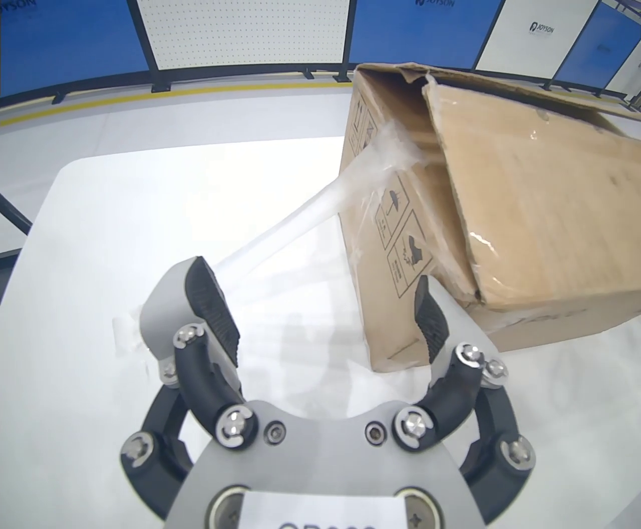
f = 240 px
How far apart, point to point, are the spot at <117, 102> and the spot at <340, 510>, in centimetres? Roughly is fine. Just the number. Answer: 263
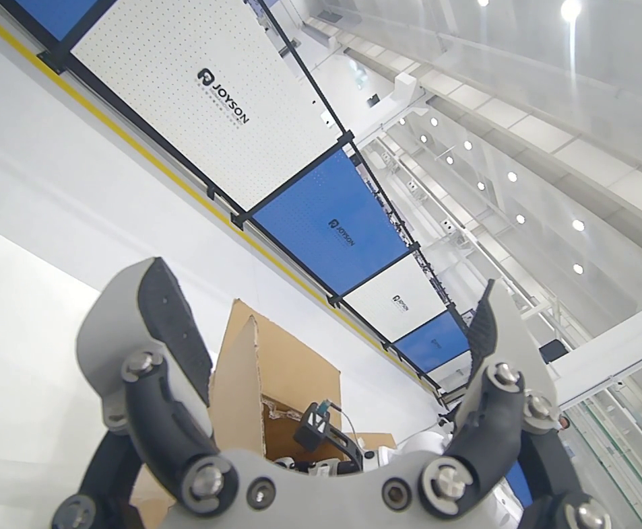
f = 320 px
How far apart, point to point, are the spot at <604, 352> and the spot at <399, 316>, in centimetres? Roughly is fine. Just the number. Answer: 345
